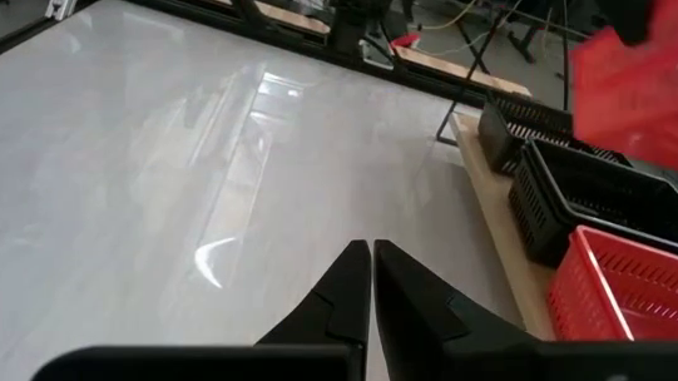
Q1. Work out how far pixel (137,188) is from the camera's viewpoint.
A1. 34.0 centimetres.

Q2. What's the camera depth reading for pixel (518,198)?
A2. 38.1 centimetres.

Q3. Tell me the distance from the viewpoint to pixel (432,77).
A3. 68.5 centimetres.

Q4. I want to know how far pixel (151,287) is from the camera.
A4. 27.8 centimetres.

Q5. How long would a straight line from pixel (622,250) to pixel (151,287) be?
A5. 33.2 centimetres.

